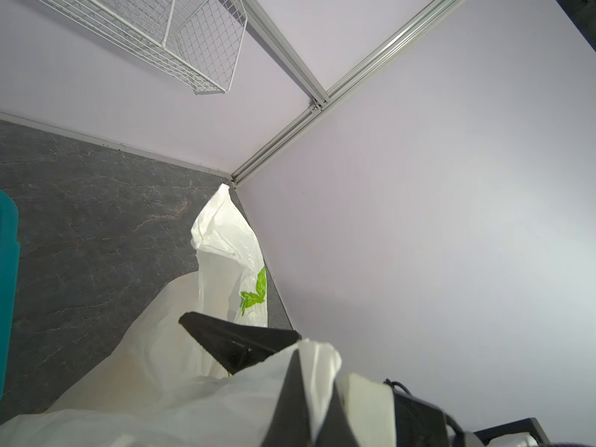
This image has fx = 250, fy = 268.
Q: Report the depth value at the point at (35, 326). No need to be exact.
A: 13 inches.
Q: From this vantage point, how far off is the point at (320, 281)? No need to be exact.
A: 32 inches.
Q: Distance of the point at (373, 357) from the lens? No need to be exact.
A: 29 inches.
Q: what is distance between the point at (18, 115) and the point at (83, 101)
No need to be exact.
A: 4 inches.
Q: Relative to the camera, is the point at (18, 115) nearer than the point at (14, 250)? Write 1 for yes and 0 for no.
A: 0
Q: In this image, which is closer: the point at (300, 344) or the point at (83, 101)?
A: The point at (300, 344).
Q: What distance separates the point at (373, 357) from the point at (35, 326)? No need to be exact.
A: 29 inches.
